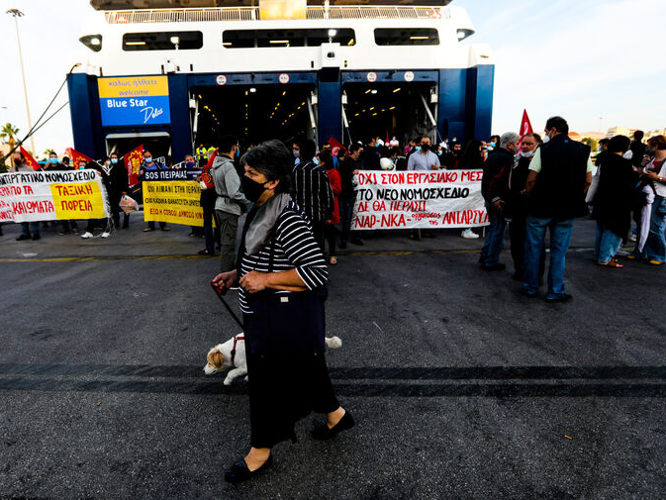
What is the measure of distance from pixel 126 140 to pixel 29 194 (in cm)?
618

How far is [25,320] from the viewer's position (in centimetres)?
459

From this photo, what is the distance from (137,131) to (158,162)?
4.17 meters

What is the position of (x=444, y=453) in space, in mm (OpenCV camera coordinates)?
(611, 1124, 2494)

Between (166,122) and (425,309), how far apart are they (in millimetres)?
13332

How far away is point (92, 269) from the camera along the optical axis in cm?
679

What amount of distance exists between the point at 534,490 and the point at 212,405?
1.93 meters

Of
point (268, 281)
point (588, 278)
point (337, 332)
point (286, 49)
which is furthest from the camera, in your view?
point (286, 49)

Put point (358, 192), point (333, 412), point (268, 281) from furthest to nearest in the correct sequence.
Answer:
point (358, 192) → point (333, 412) → point (268, 281)

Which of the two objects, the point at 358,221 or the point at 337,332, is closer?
the point at 337,332

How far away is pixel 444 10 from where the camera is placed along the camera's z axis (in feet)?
55.9

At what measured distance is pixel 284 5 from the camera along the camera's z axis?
16.6 metres

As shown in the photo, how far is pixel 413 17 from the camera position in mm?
17030

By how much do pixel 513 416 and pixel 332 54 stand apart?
15006mm

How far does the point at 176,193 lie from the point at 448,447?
26.8 feet

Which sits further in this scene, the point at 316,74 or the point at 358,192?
the point at 316,74

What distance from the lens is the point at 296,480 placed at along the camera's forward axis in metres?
2.27

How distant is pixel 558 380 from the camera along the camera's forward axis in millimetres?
3328

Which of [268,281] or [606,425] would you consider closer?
[268,281]

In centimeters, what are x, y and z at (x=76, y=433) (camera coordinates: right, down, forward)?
(-158, 113, 262)

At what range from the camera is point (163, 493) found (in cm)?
215

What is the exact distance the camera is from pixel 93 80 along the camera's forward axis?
49.4 ft

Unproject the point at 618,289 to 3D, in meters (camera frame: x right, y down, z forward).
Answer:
(3.38, 0.47, 5.53)
